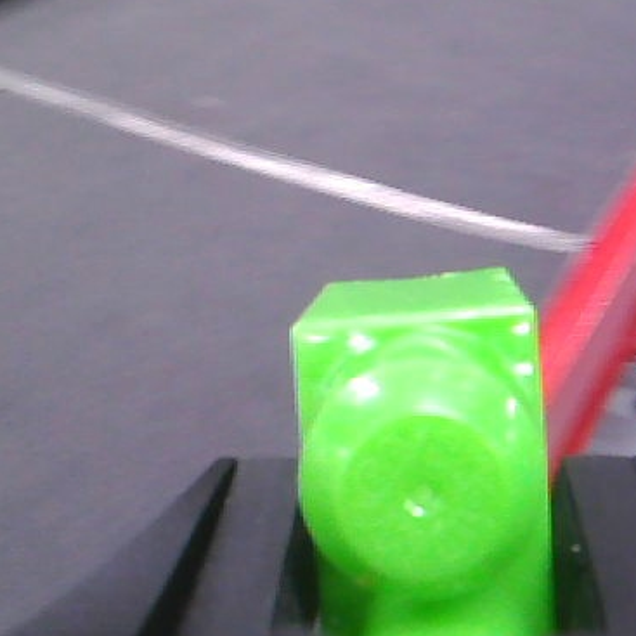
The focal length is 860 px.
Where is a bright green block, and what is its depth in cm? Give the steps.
Pixel: (423, 482)
Opposite edges: (303, 509), (547, 491)
Size in the image = sqrt((547 - 303)^2 + (509 - 491)^2) = 245 px
Actual size: about 2.9 cm
Distance = focal length * actual size / size in the image = 860 * 2.9 / 245 = 10.2 cm
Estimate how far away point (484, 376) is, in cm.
10.2
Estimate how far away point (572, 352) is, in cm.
44.2
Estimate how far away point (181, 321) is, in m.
0.60
